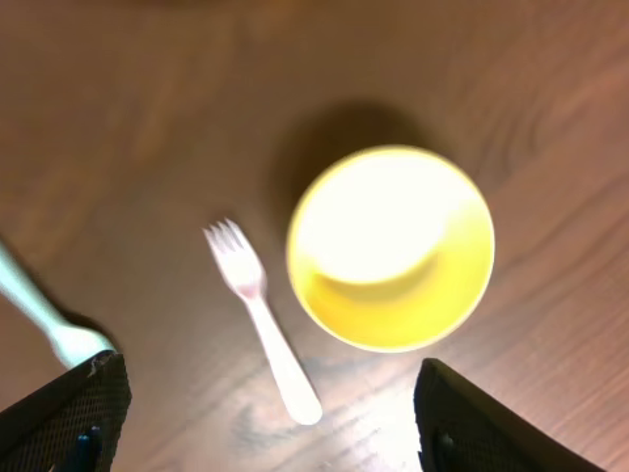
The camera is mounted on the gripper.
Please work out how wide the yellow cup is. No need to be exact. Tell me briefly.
120 mm, roughly.
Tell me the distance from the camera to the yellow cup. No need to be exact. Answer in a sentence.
I'd estimate 283 mm.
